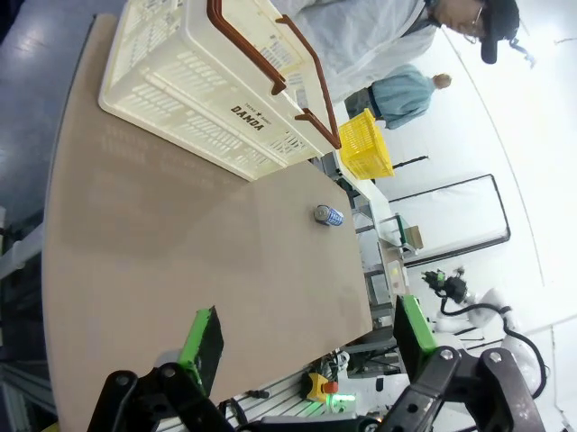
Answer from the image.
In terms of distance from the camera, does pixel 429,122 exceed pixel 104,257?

Yes.

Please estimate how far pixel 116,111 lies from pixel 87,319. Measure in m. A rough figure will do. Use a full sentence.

distance from pixel 116,111 to pixel 87,319 is roughly 0.27 m

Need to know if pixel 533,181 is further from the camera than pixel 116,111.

Yes.

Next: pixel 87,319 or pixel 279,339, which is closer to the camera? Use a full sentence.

Depth-wise, of pixel 87,319 and pixel 279,339, the nearer is pixel 87,319.

